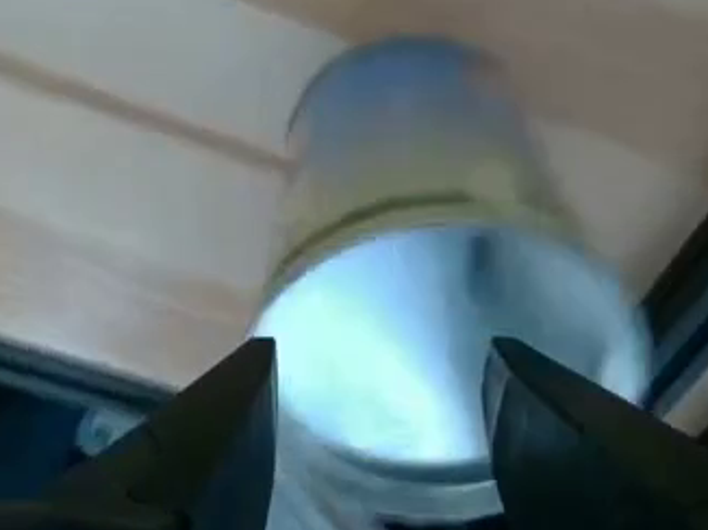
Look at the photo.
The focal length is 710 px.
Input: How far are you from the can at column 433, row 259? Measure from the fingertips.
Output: 2 centimetres
